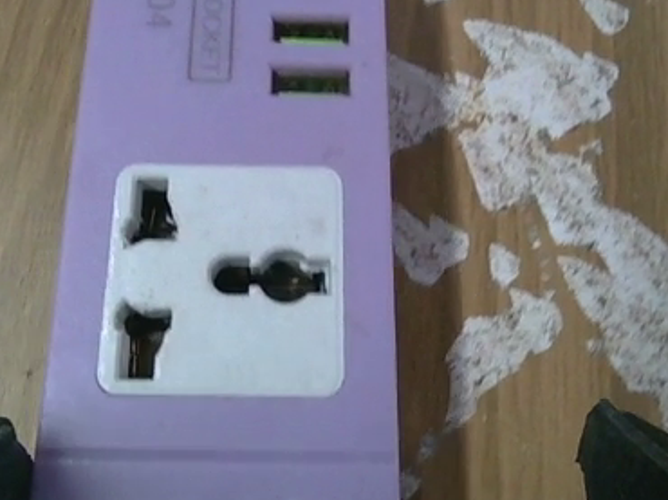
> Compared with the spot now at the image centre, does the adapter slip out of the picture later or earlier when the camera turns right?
earlier
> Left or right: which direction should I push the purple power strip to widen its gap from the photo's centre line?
left
